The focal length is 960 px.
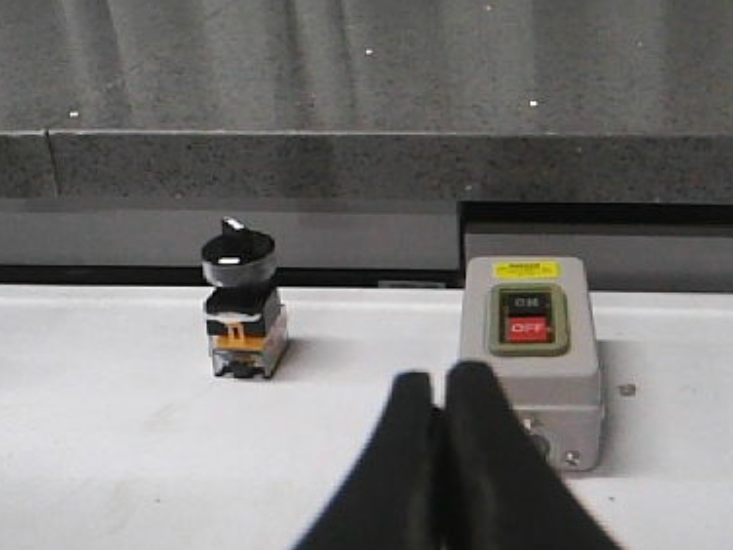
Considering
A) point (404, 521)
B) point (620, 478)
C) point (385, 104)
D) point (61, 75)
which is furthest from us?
point (61, 75)

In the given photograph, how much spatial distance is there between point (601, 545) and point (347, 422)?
373 millimetres

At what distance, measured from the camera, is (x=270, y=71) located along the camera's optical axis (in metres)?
0.619

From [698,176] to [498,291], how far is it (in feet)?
0.433

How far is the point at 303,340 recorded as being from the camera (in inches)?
20.07

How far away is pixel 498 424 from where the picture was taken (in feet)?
0.319

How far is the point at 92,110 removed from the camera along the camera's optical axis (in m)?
0.559

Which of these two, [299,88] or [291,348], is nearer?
[291,348]

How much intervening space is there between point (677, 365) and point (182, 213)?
0.280 m

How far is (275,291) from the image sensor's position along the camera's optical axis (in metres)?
0.475

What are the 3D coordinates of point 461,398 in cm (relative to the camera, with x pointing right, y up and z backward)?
(1.0, -1.3, -10.4)

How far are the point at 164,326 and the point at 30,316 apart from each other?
7.8 centimetres

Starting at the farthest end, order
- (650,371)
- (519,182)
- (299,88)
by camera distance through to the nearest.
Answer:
(299,88) → (519,182) → (650,371)

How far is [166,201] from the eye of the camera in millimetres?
546

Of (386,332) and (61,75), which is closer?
(386,332)

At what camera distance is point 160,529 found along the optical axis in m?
0.395

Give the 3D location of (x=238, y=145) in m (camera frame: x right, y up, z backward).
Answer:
(-0.068, 0.069, -0.514)

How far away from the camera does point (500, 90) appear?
55.7cm

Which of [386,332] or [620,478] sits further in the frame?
[386,332]

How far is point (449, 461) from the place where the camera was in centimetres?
9.1

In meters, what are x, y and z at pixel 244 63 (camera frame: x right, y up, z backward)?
(-0.081, 0.141, -0.637)

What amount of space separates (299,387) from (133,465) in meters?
0.083
